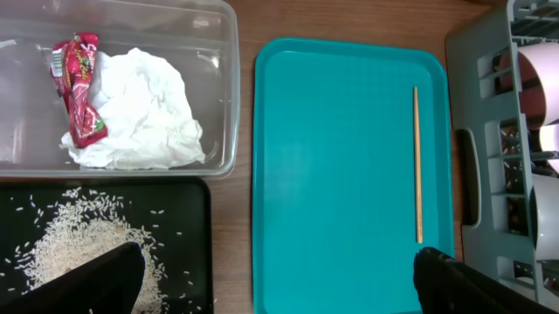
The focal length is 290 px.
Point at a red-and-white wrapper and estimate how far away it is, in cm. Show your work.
Position in the image: (79, 87)
Edges: (72, 39), (82, 147)
Span in the image = √((82 − 72)² + (147 − 39)²) = 108 px
Actual span ≈ 12.7 cm
Distance from the camera = focal length × actual span ÷ span in the image = 290 × 12.7 ÷ 108 = 34.1 cm
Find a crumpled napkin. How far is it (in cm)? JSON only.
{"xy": [143, 122], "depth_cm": 34.5}
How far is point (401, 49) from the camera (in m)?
0.438
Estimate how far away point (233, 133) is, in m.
0.305
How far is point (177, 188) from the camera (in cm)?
37.0
